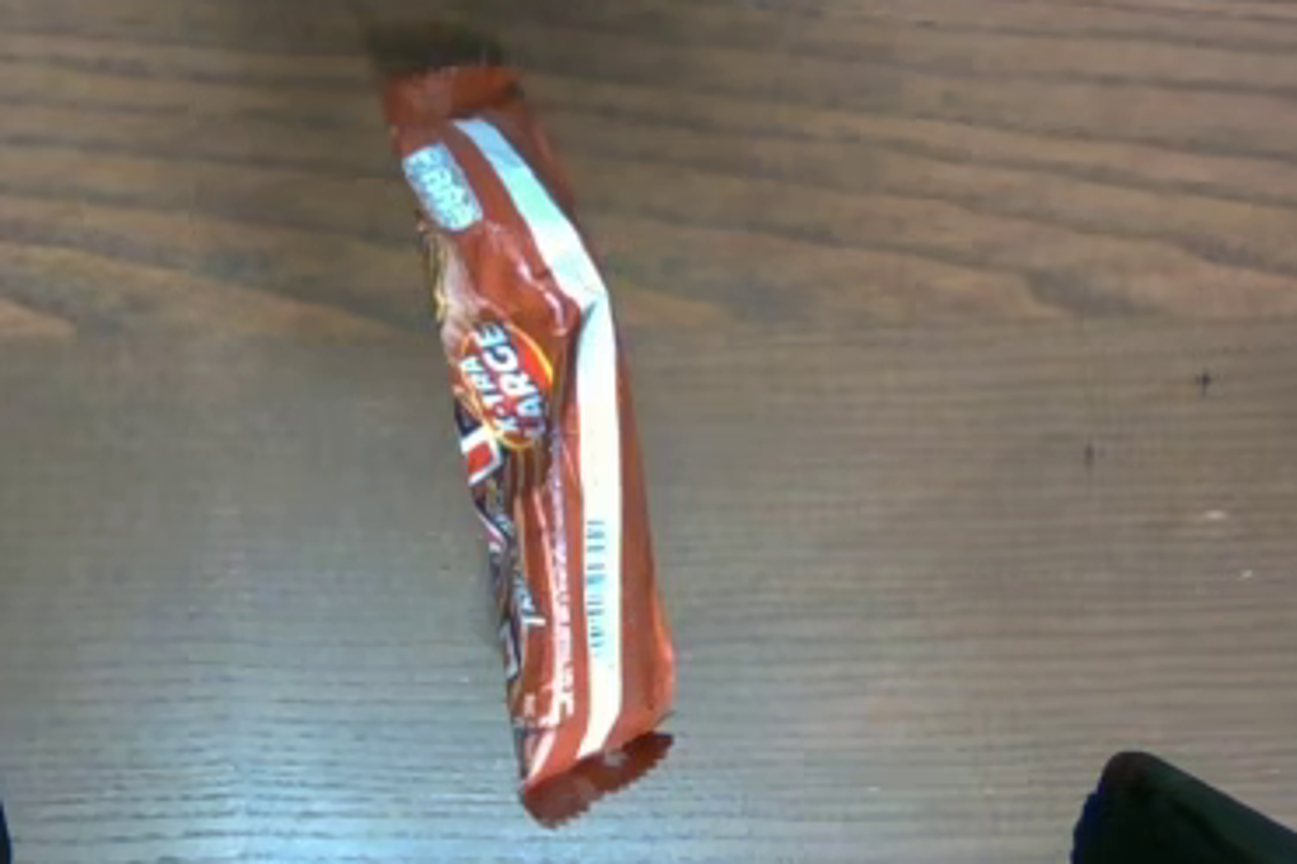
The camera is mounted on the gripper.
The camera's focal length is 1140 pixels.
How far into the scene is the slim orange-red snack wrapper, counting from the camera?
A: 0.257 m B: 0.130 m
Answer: A: 0.257 m
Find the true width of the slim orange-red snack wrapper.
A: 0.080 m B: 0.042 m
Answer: B: 0.042 m
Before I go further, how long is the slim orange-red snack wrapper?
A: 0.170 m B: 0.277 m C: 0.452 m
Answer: A: 0.170 m
